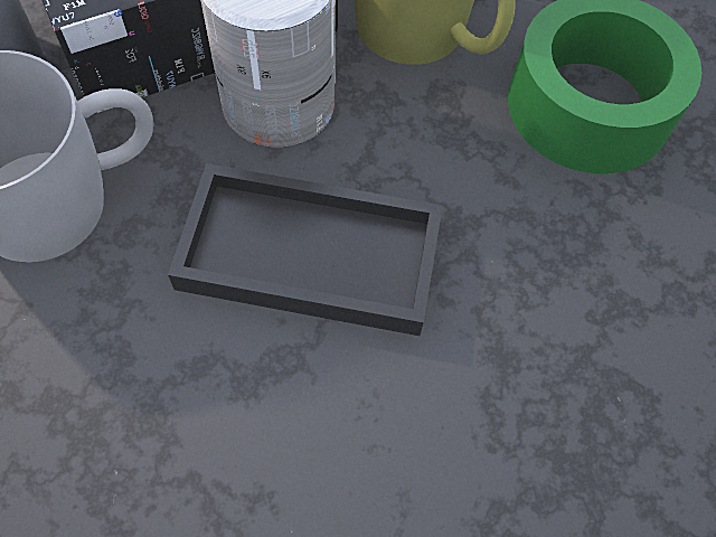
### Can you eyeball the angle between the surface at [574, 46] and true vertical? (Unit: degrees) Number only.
0

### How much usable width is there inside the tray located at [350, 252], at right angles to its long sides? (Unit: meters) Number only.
0.063

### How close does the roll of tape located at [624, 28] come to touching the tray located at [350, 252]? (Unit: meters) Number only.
0.087

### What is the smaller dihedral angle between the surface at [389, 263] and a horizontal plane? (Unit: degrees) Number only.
0

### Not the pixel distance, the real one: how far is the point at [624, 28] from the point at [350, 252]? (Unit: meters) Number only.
0.237

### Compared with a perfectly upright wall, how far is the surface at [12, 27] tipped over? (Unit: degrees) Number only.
0

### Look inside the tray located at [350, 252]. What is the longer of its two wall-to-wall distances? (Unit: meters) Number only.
0.131

